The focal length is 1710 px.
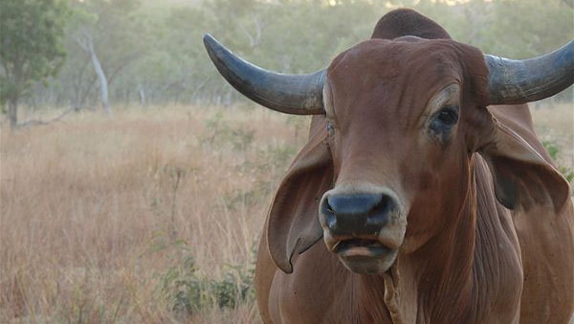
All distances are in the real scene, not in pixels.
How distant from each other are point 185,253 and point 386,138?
820 cm

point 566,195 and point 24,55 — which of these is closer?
point 566,195

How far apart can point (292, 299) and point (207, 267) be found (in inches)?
222

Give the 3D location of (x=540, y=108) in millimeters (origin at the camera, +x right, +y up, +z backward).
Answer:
(9408, 1974, -63719)

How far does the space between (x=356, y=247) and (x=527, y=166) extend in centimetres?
116

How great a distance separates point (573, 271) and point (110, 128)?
2980 cm

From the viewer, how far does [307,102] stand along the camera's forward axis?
609 centimetres

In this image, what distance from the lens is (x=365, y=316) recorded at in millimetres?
6246

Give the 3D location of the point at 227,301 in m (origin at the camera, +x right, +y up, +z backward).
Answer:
(-0.40, -0.93, -11.39)

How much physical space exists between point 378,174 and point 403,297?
0.97m

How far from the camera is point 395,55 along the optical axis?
5.48 meters

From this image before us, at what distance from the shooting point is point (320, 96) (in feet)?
19.8

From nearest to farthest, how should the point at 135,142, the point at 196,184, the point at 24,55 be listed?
the point at 196,184, the point at 135,142, the point at 24,55

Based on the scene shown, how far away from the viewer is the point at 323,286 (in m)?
6.64

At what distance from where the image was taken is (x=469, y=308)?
6.22m

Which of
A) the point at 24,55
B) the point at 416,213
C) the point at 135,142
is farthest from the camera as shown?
the point at 24,55

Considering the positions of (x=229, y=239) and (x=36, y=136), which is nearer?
(x=229, y=239)

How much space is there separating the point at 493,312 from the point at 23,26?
31.6m

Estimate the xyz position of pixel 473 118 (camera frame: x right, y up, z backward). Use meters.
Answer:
(0.62, 0.14, -5.67)

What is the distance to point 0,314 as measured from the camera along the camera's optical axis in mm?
11070

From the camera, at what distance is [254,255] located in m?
12.4

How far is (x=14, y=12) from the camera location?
36312 mm
